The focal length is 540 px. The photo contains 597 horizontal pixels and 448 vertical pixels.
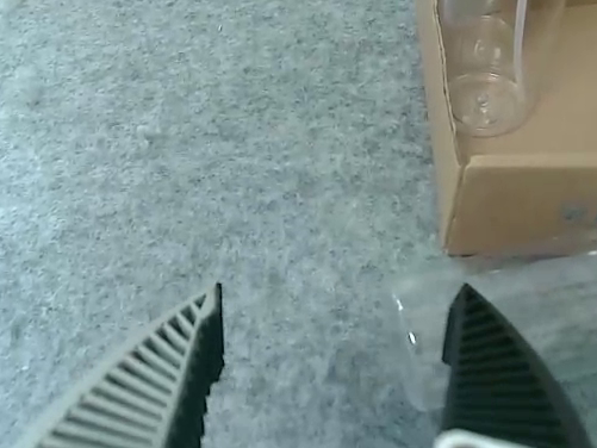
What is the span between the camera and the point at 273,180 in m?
0.22

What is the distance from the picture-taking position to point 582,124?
23.3 centimetres

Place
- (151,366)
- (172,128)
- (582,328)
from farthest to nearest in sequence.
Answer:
1. (172,128)
2. (582,328)
3. (151,366)

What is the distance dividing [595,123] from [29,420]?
0.827ft

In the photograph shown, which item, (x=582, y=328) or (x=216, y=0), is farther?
(x=216, y=0)

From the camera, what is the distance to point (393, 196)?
21.4 centimetres

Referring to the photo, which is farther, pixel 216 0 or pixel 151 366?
pixel 216 0

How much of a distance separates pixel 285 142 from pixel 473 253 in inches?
3.54

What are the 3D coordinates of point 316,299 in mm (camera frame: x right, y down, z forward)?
(7, 28, 200)

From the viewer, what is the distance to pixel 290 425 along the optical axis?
17.6 cm

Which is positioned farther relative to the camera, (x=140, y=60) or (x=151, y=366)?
(x=140, y=60)

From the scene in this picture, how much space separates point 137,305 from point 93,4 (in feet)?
0.64

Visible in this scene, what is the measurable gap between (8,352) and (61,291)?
2.9 cm

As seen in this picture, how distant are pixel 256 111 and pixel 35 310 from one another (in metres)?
0.12

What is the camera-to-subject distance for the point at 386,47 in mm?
257

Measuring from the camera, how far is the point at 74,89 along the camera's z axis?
0.27 m

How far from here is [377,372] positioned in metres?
0.18

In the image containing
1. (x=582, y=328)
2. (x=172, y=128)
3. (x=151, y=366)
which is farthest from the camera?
(x=172, y=128)

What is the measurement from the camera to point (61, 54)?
0.29m

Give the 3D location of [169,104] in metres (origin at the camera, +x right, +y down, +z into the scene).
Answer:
(-0.062, -0.058, 0.255)

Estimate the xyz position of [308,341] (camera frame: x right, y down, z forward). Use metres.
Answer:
(0.003, 0.042, 0.193)

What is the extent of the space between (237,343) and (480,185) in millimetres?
98

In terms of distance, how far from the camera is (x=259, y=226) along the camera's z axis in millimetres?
214
